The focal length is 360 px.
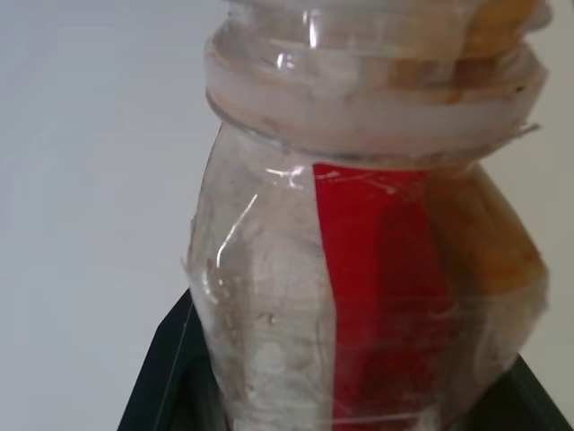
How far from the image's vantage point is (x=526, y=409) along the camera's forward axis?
0.063 meters

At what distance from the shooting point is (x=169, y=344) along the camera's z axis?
0.218 feet

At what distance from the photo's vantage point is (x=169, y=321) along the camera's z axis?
2.86 inches

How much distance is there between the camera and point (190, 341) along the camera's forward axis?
0.219ft

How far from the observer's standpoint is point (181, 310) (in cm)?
7.4

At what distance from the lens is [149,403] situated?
0.188 feet

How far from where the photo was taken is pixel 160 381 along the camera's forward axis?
0.060 meters
